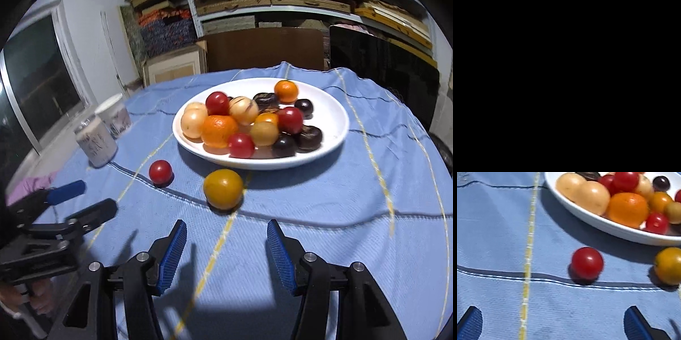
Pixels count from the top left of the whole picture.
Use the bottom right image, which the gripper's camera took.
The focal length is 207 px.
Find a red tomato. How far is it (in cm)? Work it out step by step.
Location: (587, 262)
Edges: (571, 259), (602, 267)
Span in pixels = √((602 − 571)² + (267 − 259)²) = 32 px
Actual span ≈ 2.8 cm
Distance = focal length × actual span / span in pixels = 207 × 2.8 / 32 = 18.1 cm
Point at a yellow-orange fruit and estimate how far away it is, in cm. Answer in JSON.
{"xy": [672, 266], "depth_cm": 17.0}
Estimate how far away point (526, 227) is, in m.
0.236
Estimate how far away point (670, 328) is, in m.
0.156
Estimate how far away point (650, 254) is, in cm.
21.5
